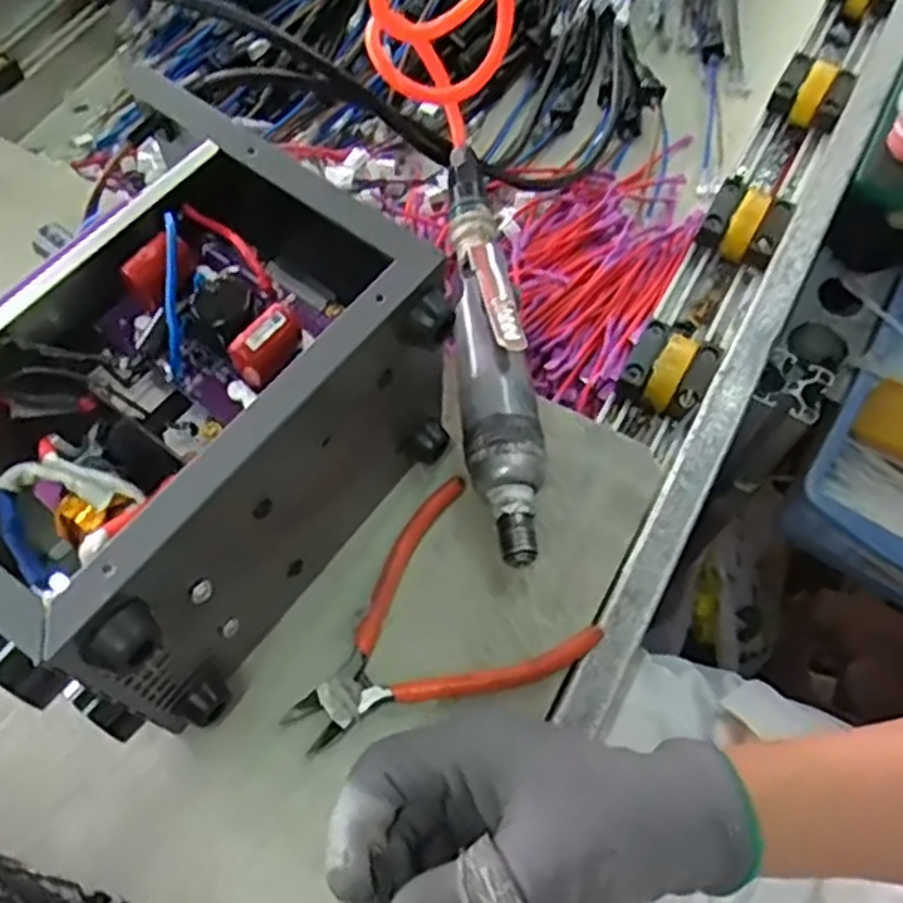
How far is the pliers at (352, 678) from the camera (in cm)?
40.4
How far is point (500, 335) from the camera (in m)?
0.44
